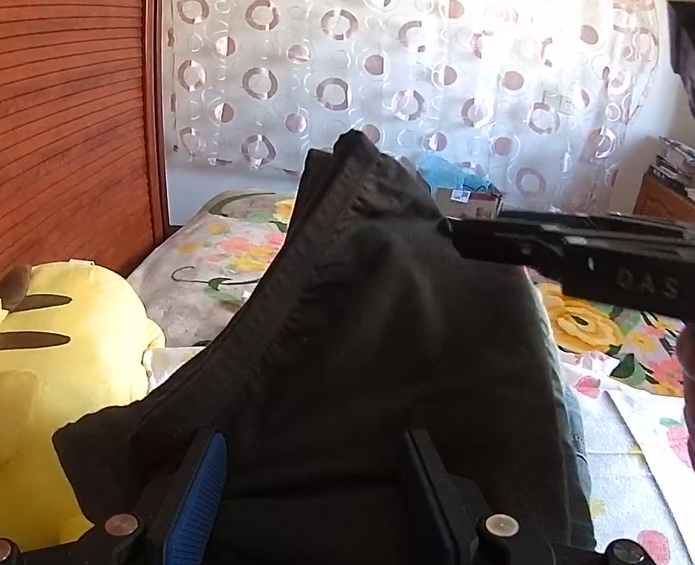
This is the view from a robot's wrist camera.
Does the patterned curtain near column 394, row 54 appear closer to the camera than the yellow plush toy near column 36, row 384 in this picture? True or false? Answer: False
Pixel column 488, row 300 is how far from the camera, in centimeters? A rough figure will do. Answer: 18
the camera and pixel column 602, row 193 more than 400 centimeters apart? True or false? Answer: False
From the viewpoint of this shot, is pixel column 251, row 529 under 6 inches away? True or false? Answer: True
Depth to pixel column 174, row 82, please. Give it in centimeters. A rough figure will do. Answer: 180
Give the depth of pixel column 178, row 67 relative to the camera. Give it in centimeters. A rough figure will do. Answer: 176
